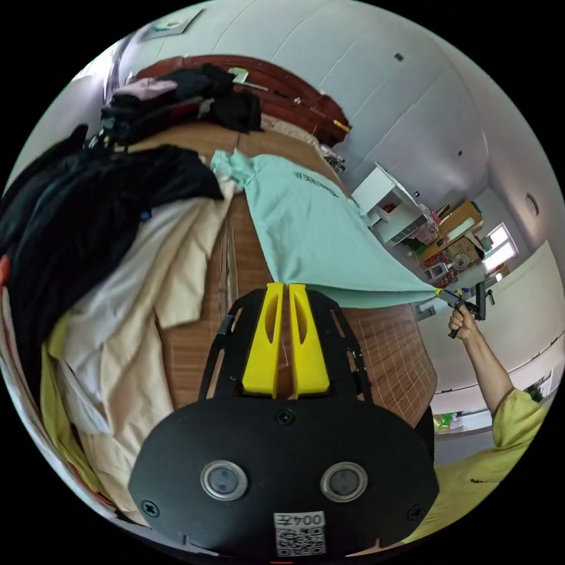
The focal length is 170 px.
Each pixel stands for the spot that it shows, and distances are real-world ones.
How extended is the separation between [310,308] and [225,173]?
466mm

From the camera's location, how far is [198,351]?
224 millimetres

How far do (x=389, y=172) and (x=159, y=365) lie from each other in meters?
2.990

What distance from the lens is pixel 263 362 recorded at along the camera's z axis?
6.9cm

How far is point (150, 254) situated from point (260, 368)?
258 millimetres

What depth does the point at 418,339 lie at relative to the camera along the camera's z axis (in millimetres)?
529

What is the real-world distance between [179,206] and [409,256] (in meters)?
3.692

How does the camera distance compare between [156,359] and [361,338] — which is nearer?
[156,359]

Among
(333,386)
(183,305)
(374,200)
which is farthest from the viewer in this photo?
(374,200)

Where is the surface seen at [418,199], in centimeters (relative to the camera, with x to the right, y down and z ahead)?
(257.2, -170.0, 230.7)

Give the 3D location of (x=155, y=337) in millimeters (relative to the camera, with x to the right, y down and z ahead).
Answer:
(-190, 72, 193)

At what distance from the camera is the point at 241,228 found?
1.213 ft

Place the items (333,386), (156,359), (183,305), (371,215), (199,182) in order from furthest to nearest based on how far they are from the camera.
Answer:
(371,215) > (199,182) > (183,305) > (156,359) > (333,386)

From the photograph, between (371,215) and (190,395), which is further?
(371,215)

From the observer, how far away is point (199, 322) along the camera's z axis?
0.245 metres

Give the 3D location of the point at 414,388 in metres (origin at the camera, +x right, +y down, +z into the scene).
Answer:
(0.428, 0.331, 0.387)

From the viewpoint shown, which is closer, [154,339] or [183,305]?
[154,339]

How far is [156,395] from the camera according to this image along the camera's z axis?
159 mm

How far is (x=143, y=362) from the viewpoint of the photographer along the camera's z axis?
168mm

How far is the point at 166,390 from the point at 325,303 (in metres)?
0.244

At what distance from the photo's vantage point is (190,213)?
0.932ft

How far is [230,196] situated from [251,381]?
426 millimetres

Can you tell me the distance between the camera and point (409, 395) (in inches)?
14.39
